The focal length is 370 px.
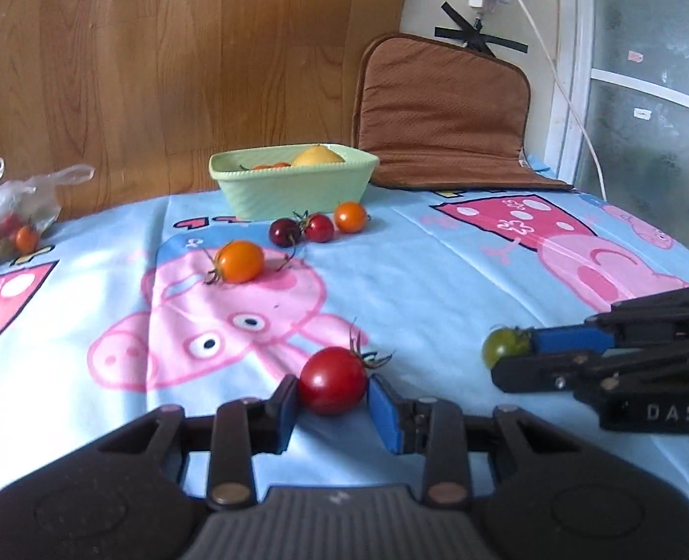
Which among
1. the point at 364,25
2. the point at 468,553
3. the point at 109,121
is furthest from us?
the point at 364,25

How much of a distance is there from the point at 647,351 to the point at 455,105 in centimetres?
56.3

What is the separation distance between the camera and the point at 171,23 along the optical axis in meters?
0.352

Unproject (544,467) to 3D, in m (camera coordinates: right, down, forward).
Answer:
(0.041, 0.038, 0.060)

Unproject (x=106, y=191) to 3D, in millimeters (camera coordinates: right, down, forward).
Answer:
(-334, -129, 428)

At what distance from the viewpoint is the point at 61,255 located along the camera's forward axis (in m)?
0.286

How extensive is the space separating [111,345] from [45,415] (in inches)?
2.41

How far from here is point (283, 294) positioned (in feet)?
0.773

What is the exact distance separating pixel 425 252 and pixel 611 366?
0.633ft

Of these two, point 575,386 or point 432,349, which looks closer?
point 575,386

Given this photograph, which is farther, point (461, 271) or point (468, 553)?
point (461, 271)

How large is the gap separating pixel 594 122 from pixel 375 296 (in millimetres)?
711

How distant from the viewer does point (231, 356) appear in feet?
0.600

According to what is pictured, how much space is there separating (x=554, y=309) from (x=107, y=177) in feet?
1.817

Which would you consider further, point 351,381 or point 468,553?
point 351,381

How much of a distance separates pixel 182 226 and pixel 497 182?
1.344 ft

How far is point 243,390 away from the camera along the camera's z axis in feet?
0.534

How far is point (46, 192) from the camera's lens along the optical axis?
33.0 cm

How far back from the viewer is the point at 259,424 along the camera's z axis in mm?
99

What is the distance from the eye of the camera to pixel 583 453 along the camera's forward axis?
0.200 feet

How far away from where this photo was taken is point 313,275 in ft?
0.844

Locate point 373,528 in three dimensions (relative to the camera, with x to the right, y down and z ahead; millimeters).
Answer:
(5, 39, 48)

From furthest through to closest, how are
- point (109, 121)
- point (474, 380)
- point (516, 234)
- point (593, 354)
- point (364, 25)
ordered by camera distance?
point (364, 25) → point (109, 121) → point (516, 234) → point (474, 380) → point (593, 354)
